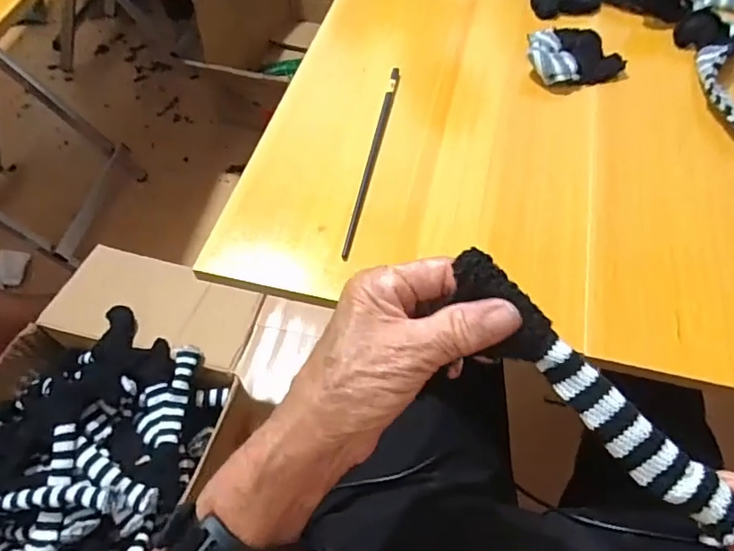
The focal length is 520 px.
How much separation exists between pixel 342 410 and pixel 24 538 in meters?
0.496

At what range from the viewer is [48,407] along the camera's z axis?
0.601 meters

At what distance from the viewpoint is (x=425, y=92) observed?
52.8cm

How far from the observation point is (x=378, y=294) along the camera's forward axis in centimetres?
25.6

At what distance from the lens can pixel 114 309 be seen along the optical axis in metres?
0.672

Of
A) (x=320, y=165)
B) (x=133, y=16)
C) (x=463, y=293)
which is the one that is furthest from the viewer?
(x=133, y=16)

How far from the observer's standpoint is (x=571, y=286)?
1.303 feet

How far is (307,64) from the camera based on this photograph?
21.39 inches

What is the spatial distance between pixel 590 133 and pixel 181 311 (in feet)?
1.733

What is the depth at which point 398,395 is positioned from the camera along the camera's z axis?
0.775 feet

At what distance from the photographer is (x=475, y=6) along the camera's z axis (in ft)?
2.009

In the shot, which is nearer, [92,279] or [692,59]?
[692,59]

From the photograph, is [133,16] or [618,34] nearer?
[618,34]

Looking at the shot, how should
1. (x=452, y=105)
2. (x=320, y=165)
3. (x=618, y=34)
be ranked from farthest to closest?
1. (x=618, y=34)
2. (x=452, y=105)
3. (x=320, y=165)

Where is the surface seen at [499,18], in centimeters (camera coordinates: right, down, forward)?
(15.1, -29.5, 60.0)

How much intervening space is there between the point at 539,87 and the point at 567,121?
0.053 meters

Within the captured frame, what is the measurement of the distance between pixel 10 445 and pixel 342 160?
1.533 feet

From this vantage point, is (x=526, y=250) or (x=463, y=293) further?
(x=526, y=250)

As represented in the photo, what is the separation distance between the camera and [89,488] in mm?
524

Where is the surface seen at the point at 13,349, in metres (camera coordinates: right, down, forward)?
(-0.447, 0.093, 0.661)

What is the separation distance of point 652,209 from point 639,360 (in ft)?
0.494

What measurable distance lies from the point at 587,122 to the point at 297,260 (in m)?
0.313

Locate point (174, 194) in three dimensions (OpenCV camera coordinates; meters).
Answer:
(-0.443, -0.187, 1.207)
